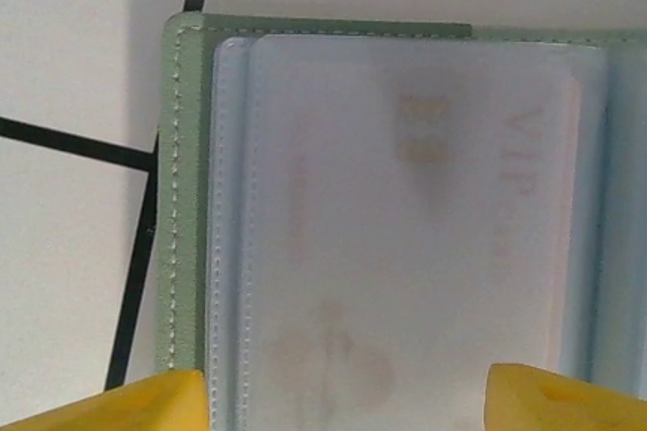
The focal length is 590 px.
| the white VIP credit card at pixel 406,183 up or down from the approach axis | Up. |
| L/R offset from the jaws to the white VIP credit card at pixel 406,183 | Right 1.1 cm. |
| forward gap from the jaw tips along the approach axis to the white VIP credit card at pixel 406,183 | 2.7 cm. |
